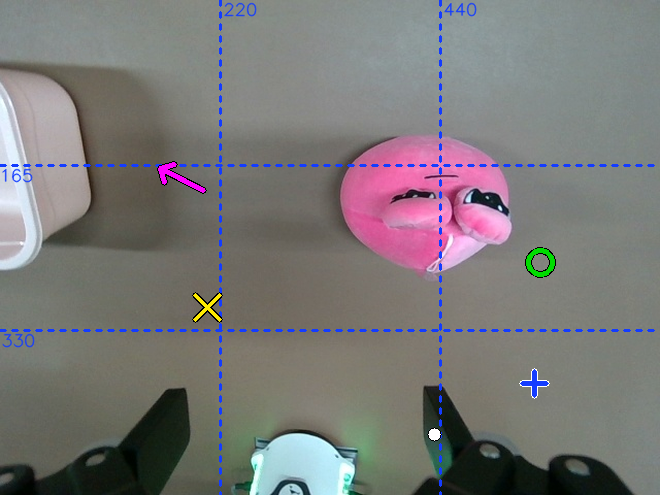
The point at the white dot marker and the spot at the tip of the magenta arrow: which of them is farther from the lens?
The spot at the tip of the magenta arrow.
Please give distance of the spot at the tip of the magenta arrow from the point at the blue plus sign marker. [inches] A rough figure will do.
Roughly 25 in.
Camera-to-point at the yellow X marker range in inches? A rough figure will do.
Roughly 25 in.
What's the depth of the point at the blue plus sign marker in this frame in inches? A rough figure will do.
Roughly 24 in.
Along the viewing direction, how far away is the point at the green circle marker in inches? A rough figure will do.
Roughly 22 in.
